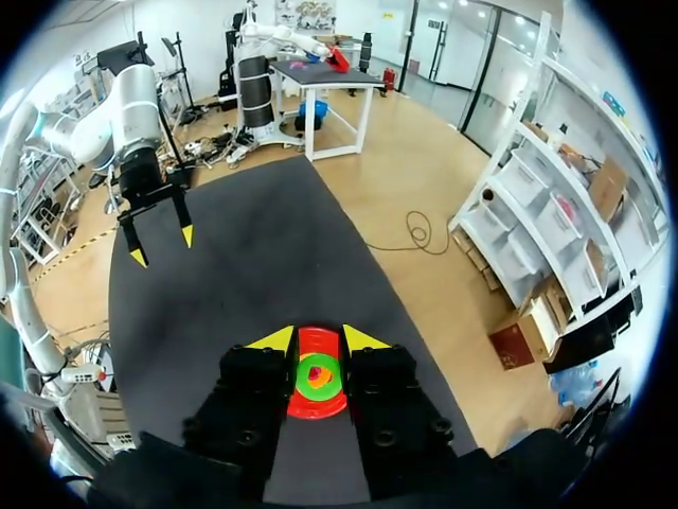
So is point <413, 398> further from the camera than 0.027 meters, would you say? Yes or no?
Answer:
yes
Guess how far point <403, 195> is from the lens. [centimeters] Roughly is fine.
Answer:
It's roughly 165 centimeters from the lens.
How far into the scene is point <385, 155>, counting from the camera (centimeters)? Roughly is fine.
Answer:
I'd say 194 centimeters.
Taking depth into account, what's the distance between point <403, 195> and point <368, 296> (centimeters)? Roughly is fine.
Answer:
approx 142 centimeters
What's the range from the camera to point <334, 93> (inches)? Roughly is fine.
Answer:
Maybe 108 inches.
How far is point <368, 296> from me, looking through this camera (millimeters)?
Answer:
About 437 millimeters.
